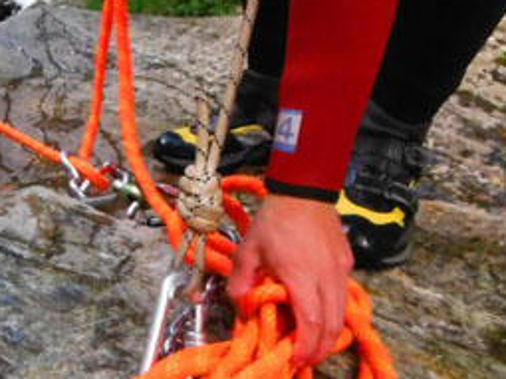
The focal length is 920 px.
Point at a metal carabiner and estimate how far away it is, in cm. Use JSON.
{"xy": [161, 314], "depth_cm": 88.7}
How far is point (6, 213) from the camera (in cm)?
119.3
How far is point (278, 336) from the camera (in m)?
0.894
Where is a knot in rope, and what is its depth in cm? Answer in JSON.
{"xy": [201, 199], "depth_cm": 88.7}
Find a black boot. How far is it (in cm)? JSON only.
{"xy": [381, 189], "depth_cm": 122.3}
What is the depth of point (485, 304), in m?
1.135
